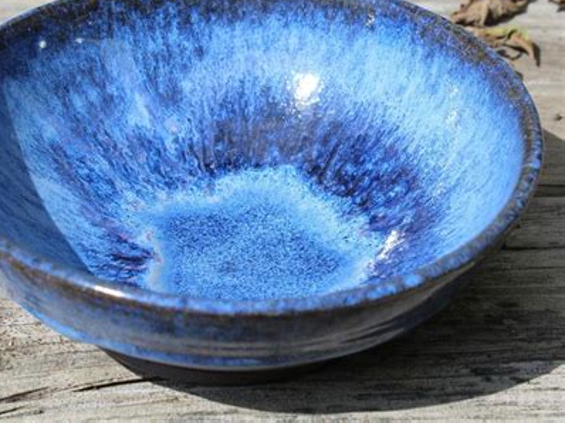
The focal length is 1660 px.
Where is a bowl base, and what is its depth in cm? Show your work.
Pixel: (213, 374)
Opposite edges: (108, 351), (330, 362)
Apparent span = √((330 - 108)² + (362 - 351)²) = 222 px
Actual span ≈ 5.5 cm
Distance from the camera = focal length · actual span / apparent span = 1660 · 5.5 / 222 = 41.1 cm
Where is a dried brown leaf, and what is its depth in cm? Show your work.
Pixel: (487, 12)
Opposite edges: (450, 17), (524, 6)
Apparent span = √((524 - 450)² + (17 - 6)²) = 75 px
Actual span ≈ 2.7 cm
Distance from the camera = focal length · actual span / apparent span = 1660 · 2.7 / 75 = 59.8 cm
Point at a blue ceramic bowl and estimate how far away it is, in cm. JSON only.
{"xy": [227, 166], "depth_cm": 48.6}
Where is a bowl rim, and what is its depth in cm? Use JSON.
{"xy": [207, 304], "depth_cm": 35.7}
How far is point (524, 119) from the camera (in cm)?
42.1
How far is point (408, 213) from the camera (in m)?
0.450
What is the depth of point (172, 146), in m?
0.488
